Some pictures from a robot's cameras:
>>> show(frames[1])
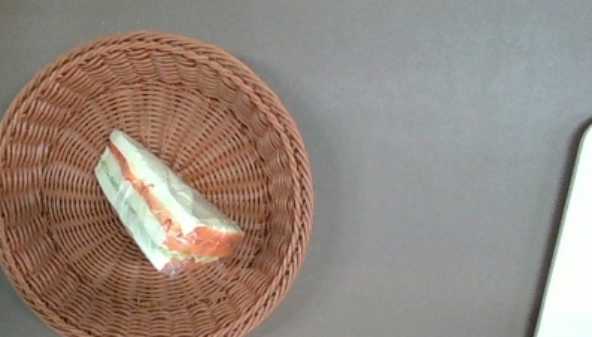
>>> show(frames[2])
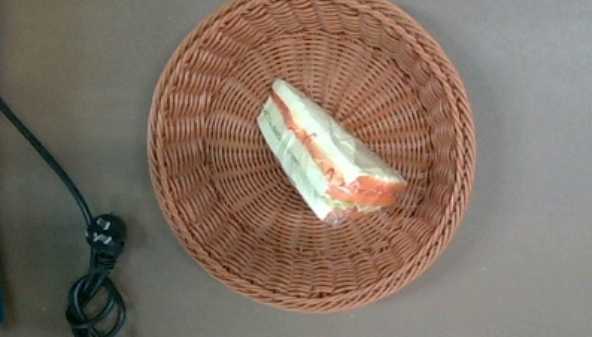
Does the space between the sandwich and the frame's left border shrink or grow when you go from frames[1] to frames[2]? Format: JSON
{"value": "grow"}
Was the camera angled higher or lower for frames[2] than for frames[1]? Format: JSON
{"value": "lower"}
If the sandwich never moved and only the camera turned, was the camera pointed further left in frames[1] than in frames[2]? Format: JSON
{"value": "no"}
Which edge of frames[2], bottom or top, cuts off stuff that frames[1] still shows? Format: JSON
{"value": "top"}
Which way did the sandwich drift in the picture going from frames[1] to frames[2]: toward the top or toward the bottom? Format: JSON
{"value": "toward the top"}
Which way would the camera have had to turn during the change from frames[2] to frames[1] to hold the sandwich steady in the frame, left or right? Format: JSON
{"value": "left"}
